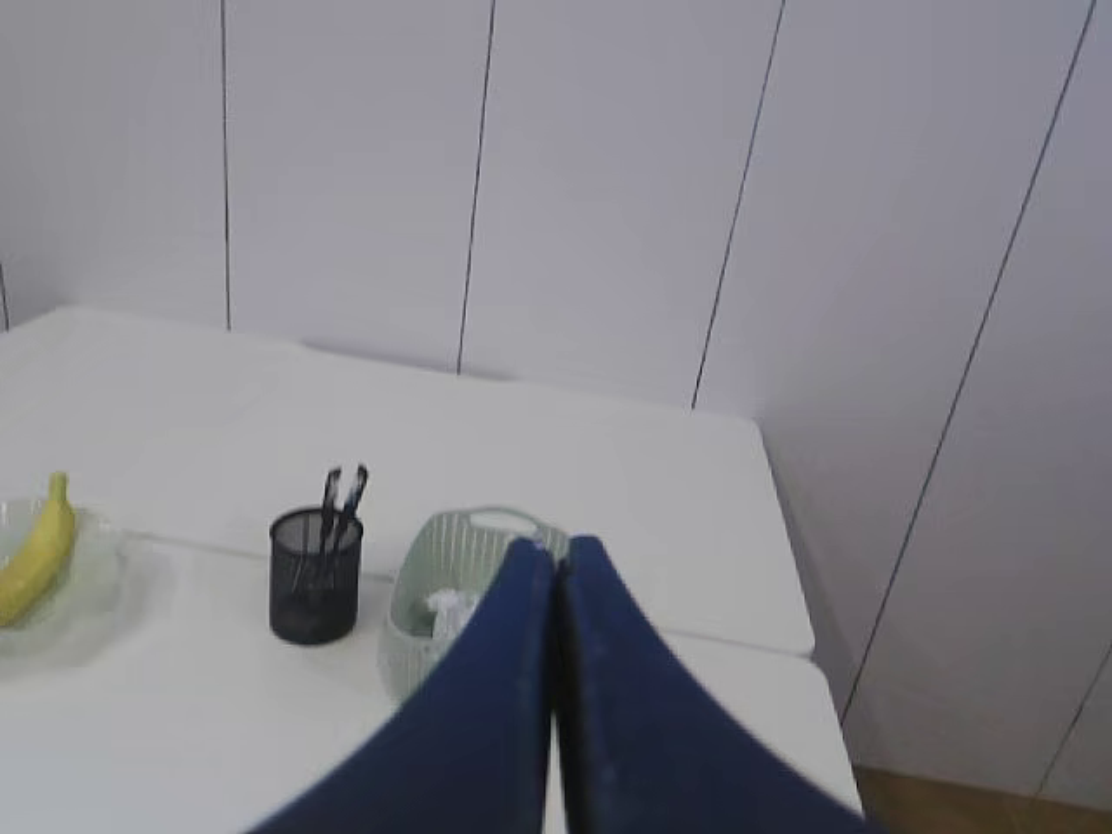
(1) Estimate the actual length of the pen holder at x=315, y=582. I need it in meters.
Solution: It's 0.124 meters long.
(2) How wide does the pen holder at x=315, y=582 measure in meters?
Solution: Something like 0.078 meters.
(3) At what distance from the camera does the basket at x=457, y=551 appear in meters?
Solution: Roughly 0.867 meters.
